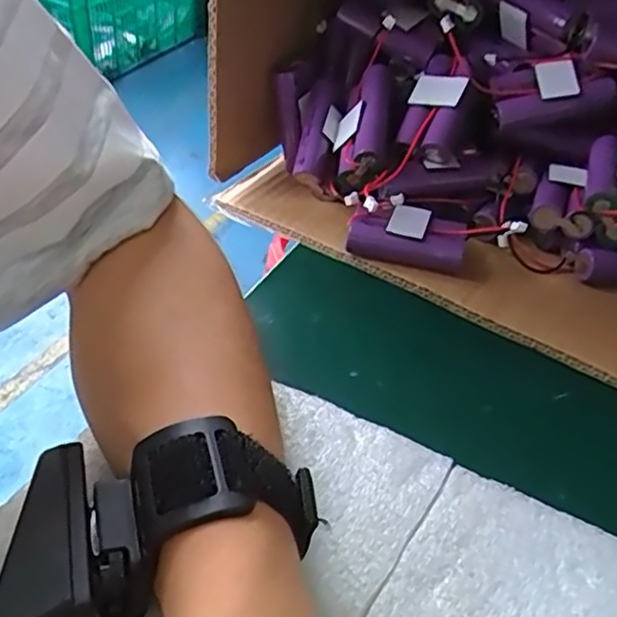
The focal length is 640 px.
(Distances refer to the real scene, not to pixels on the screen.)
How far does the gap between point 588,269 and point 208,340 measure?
0.235 metres

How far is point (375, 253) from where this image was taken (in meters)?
0.370

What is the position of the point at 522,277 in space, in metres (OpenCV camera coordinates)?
(0.125, -0.018, 0.377)

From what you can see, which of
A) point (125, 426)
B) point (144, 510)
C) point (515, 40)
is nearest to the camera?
point (144, 510)

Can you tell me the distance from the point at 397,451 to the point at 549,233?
7.42 inches

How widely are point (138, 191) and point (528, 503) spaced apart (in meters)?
0.201

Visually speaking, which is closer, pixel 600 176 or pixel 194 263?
pixel 194 263

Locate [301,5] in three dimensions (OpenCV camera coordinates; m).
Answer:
(-0.004, -0.199, 0.445)

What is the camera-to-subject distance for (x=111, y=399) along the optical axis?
8.97 inches

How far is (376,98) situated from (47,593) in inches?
12.52

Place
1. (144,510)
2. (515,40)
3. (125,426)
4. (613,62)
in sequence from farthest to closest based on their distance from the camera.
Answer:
(515,40), (613,62), (125,426), (144,510)

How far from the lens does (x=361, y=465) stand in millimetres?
259

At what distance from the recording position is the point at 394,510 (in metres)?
0.244

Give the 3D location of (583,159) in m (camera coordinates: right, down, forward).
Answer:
(0.168, -0.090, 0.402)

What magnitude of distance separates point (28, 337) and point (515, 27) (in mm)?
1171

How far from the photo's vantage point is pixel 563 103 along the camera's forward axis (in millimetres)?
375

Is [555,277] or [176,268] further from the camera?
[555,277]

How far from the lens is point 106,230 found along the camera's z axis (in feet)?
0.840

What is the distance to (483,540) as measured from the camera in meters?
0.237

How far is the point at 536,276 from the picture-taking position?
1.246ft

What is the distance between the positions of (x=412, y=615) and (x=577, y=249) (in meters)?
0.248

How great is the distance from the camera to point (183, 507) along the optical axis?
176mm
